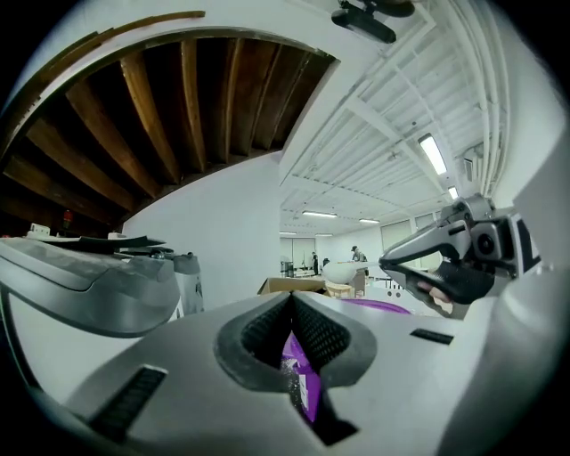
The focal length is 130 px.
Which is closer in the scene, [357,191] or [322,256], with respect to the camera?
[357,191]

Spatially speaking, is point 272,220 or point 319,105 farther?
point 272,220

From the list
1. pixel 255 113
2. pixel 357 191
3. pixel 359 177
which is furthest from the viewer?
pixel 357 191

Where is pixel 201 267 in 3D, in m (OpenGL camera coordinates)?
(-0.854, -0.410, -1.165)

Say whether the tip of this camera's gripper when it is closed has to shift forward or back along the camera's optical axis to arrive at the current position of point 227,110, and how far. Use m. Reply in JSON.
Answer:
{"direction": "forward", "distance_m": 0.635}

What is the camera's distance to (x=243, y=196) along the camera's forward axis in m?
1.464

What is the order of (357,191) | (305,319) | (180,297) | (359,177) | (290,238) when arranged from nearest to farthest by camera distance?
(305,319), (180,297), (359,177), (357,191), (290,238)

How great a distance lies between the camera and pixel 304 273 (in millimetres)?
5213

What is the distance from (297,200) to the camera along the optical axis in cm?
350.6

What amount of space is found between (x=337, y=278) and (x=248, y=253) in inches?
54.80

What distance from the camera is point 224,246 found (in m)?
1.310

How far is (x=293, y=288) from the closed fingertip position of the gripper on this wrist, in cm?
100.2

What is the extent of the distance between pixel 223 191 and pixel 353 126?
69.25 inches

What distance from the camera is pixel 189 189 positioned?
3.847ft

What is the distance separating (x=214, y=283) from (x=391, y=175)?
11.392ft

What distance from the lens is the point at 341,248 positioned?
5.285m

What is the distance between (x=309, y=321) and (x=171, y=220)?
1.523 m

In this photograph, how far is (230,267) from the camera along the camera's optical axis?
4.304ft

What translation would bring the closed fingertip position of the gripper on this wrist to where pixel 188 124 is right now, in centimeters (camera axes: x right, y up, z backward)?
(-67.8, 74.0, -53.7)

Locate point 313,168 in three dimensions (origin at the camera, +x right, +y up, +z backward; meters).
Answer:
(0.460, 1.032, -2.277)

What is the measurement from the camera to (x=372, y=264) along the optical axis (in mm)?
150

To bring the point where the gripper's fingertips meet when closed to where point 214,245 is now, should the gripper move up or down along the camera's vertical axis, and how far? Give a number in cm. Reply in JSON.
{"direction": "down", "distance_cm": 14.0}

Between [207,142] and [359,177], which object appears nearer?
[207,142]

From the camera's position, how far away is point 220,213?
1319 millimetres

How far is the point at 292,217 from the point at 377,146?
2974mm

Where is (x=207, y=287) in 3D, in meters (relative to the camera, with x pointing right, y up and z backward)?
(-0.807, -0.614, -1.168)

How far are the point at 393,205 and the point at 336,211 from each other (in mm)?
1886
